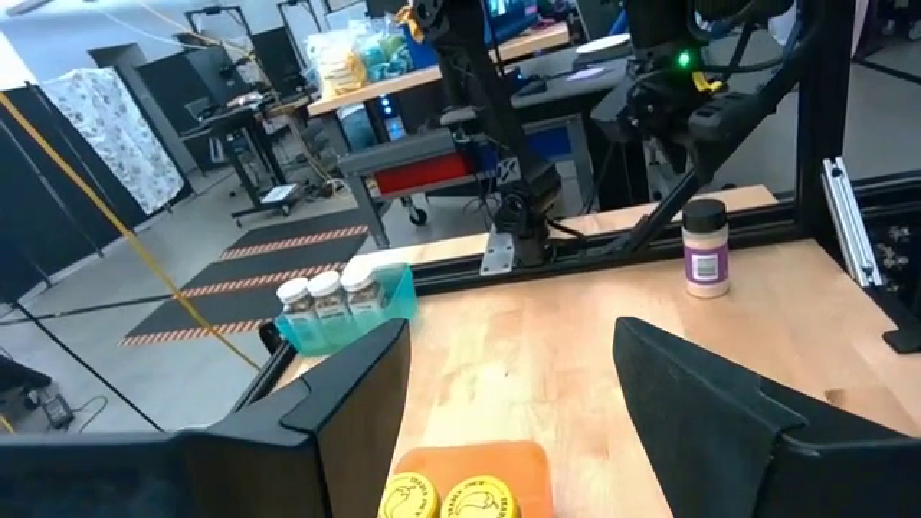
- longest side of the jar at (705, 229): 116mm.
